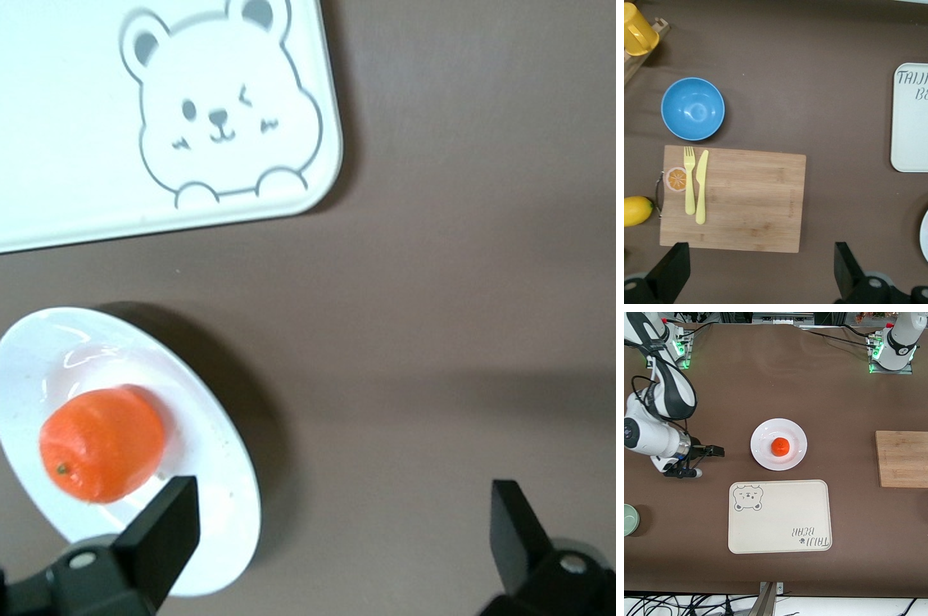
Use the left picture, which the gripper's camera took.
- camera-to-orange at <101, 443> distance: 302 millimetres
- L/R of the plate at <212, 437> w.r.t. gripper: left
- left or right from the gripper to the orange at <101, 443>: left
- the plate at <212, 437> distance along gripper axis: 167 millimetres
